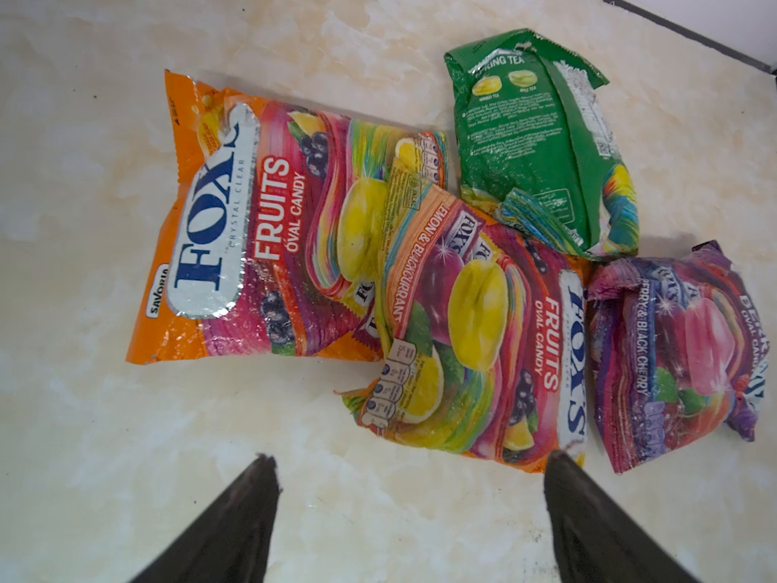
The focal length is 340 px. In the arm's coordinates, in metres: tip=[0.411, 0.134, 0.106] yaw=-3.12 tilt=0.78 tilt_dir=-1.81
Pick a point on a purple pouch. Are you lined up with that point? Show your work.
Purple pouch: pixel (673, 351)
Going straight down, the gripper lands at: (368, 433)
Error right in the image ≈ 0.165 m
Error up in the image ≈ 0.041 m
Image right, in the arm's axes = (cos(yaw), sin(yaw)) = (cos(-3.12), sin(-3.12)) = (-1.000, -0.022)
Image up, in the arm's axes = (-sin(yaw), cos(yaw)) = (0.022, -1.000)
Move = error right × image right + error up × image up = 0.165 × (-1.000, -0.022) + 0.041 × (0.022, -1.000) = (-0.164, -0.045) m
Target = tip + move = (0.411, 0.134) + (-0.164, -0.045) = (0.247, 0.089) m
Distance to move = √((-0.164)² + (-0.045)²) = 0.170 m
Lined up (within 0.02 m)? 0.170 ≥ 0.02, so no
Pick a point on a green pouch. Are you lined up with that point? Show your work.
Green pouch: pixel (536, 141)
Going straight down, the gripper lands at: (368, 433)
Error right in the image ≈ 0.090 m
Error up in the image ≈ 0.157 m
Image right, in the arm's axes = (cos(yaw), sin(yaw)) = (cos(-3.12), sin(-3.12)) = (-1.000, -0.022)
Image up, in the arm's axes = (-sin(yaw), cos(yaw)) = (0.022, -1.000)
Move = error right × image right + error up × image up = 0.090 × (-1.000, -0.022) + 0.157 × (0.022, -1.000) = (-0.087, -0.159) m
Target = tip + move = (0.411, 0.134) + (-0.087, -0.159) = (0.324, -0.025) m
Distance to move = √((-0.087)² + (-0.159)²) = 0.181 m
Lined up (within 0.02 m)? 0.181 ≥ 0.02, so no
